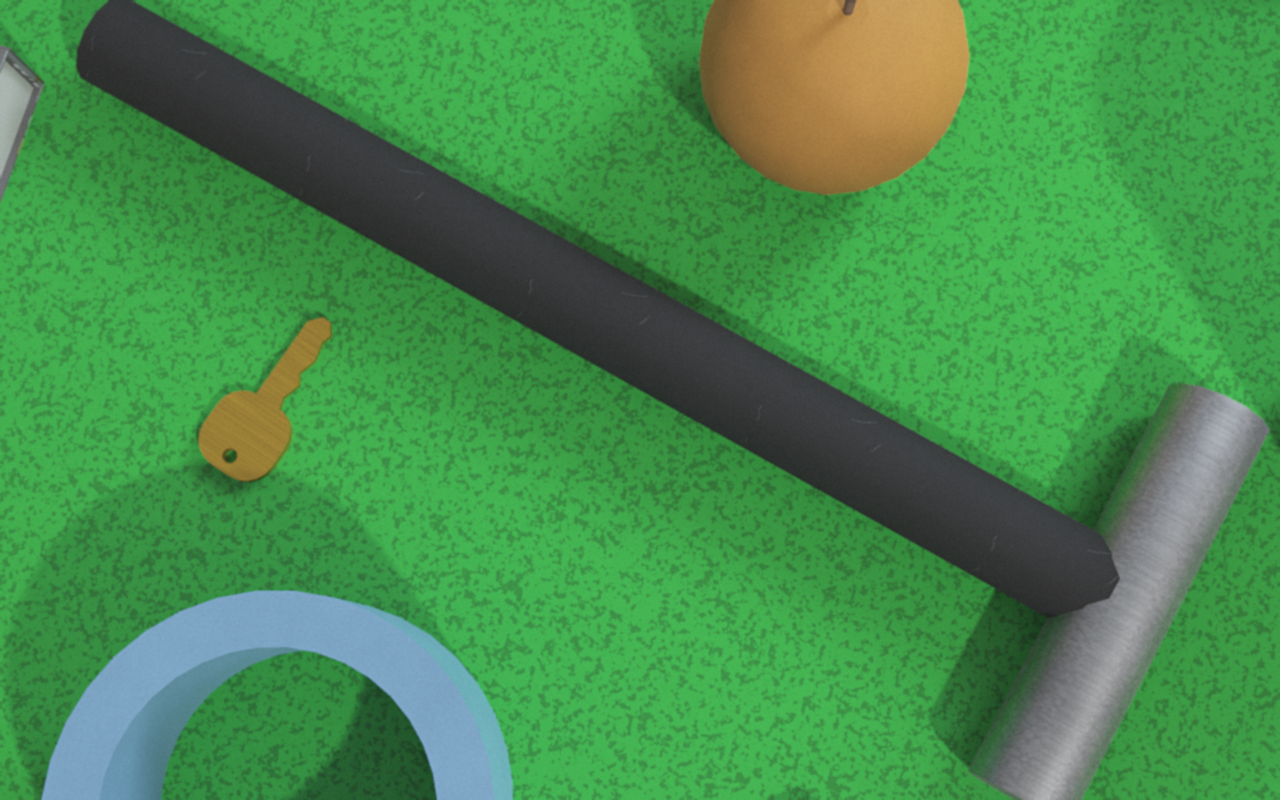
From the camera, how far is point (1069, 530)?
39.3cm.

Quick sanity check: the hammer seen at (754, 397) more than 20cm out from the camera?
Yep.

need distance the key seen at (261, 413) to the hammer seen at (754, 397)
12.8cm.

